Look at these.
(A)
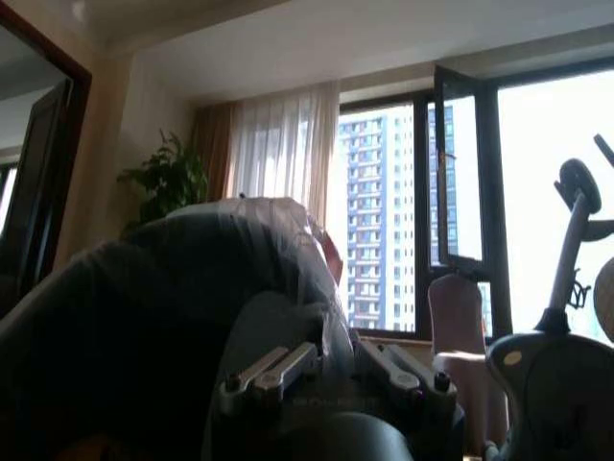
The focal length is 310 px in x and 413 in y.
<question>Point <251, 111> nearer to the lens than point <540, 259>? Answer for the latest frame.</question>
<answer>No.</answer>
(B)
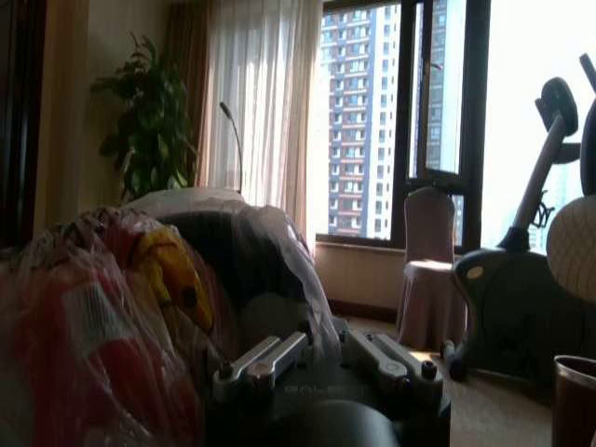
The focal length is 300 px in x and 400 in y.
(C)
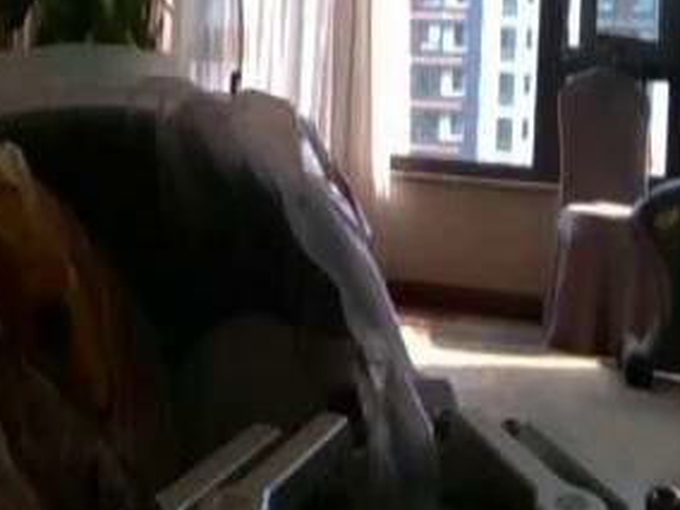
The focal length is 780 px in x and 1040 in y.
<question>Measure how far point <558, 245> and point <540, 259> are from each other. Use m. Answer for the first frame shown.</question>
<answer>0.14 meters.</answer>
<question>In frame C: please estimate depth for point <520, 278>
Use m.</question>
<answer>3.54 meters.</answer>
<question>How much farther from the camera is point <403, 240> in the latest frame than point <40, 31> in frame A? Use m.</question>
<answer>1.21 meters.</answer>
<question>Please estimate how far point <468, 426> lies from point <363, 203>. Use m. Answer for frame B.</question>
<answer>1.85 meters.</answer>
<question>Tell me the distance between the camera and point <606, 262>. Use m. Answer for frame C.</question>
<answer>2.95 meters.</answer>
